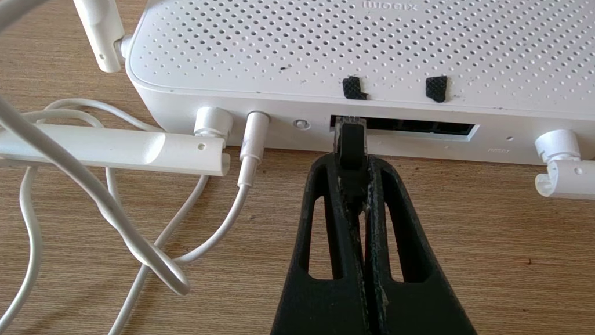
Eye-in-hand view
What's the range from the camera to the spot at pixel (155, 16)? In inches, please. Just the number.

6.8

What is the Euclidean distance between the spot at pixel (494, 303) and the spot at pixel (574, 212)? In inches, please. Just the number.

2.4

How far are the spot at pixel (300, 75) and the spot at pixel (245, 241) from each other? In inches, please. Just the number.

2.9

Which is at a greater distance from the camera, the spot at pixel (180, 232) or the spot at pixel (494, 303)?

spot at pixel (180, 232)

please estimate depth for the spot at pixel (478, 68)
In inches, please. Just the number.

5.9

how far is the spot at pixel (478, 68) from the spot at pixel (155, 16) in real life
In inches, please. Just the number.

5.6

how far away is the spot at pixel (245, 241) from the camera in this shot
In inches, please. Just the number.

6.4

